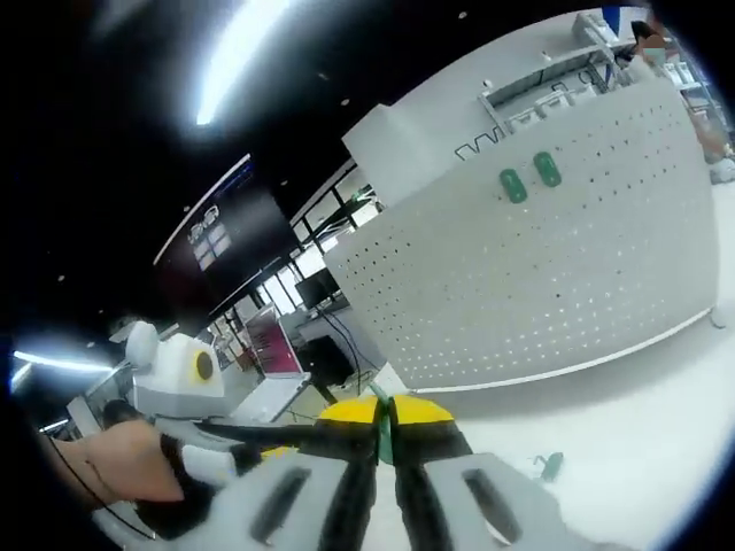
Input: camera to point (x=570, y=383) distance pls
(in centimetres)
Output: 27.8 cm
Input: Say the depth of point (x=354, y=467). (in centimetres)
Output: 5.3 cm
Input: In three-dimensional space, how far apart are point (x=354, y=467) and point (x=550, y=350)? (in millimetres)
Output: 381 mm
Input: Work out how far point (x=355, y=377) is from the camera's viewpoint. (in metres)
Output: 2.552 m
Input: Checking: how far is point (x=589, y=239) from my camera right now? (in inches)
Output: 8.7 in
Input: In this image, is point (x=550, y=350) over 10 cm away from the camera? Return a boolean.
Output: true
